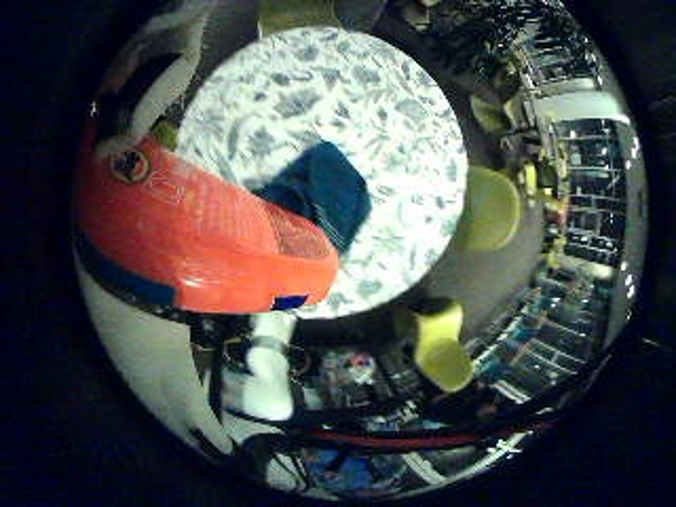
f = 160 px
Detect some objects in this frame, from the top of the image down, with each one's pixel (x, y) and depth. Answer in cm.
dark blue cloth: [322, 186]; 31.3 cm
yellow-green chair: [491, 216]; 66.3 cm

